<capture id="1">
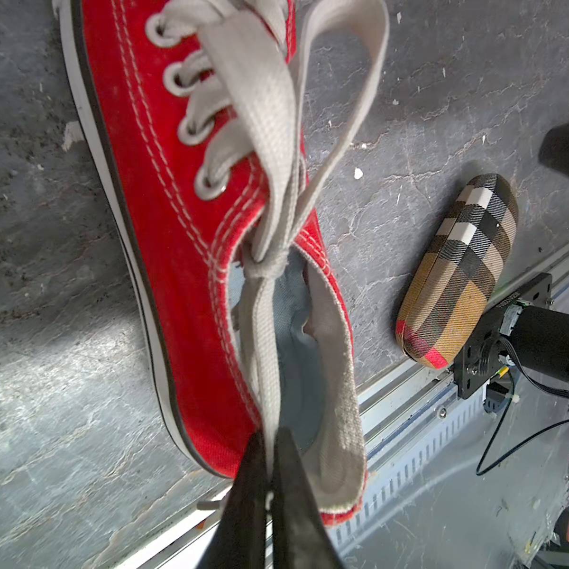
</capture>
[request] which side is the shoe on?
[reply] left
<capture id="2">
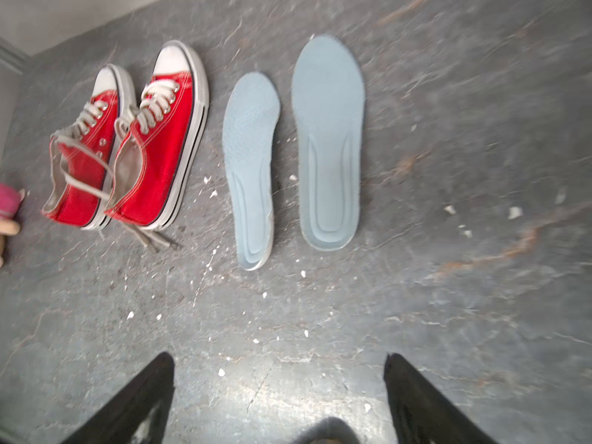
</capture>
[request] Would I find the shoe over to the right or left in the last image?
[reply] left
